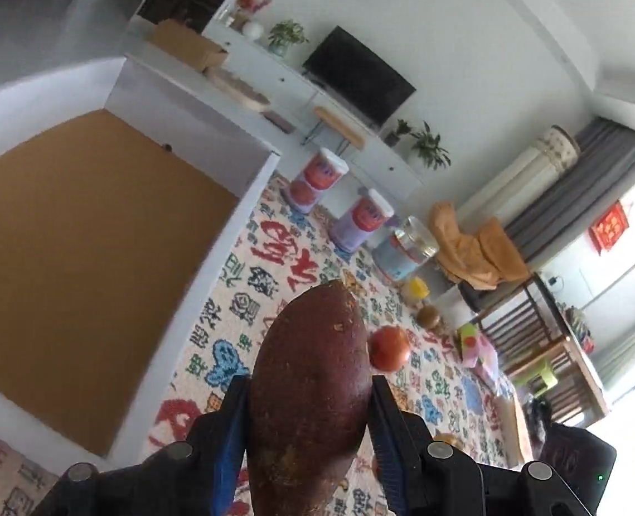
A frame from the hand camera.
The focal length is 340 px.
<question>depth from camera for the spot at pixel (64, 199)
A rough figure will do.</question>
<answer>0.3 meters</answer>
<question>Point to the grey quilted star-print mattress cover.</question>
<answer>I don't see the grey quilted star-print mattress cover anywhere in the frame.</answer>
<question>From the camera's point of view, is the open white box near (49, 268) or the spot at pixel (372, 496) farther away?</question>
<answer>the spot at pixel (372, 496)</answer>
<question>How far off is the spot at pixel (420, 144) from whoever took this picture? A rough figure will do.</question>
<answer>2.8 meters</answer>
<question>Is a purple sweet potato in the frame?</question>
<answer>yes</answer>
